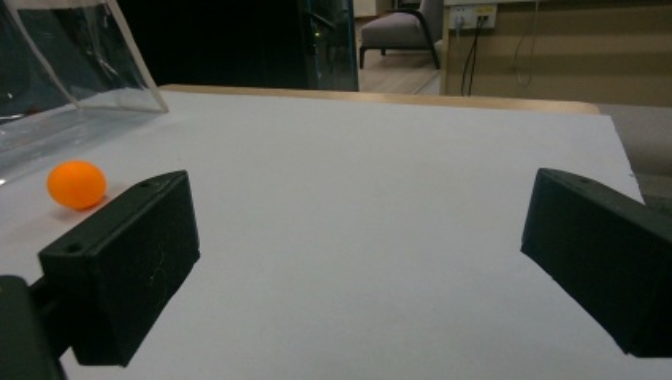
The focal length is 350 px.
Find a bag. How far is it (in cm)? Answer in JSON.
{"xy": [64, 72], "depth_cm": 50.1}
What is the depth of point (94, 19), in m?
0.457
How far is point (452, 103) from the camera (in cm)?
47.6
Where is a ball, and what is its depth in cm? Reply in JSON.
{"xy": [76, 186], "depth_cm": 27.4}
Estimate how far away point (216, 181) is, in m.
0.308
